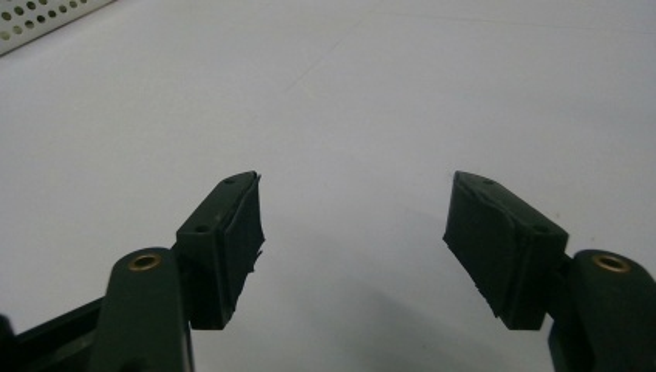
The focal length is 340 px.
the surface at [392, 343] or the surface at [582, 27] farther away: the surface at [582, 27]
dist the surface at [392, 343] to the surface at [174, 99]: 227 millimeters
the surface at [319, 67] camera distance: 250 millimeters
